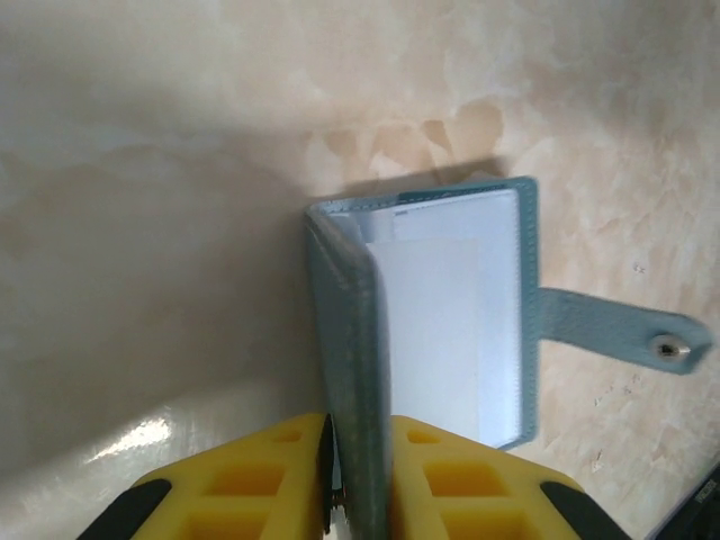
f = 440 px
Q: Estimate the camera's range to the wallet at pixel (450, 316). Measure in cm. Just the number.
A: 14.6
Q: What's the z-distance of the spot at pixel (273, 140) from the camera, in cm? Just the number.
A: 11.0
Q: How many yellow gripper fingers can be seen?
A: There are two yellow gripper fingers.
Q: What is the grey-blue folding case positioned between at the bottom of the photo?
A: The yellow gripper fingers
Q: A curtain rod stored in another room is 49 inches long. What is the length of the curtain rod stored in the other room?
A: The curtain rod is 49 inches long.
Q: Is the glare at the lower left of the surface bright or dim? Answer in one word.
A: Bright
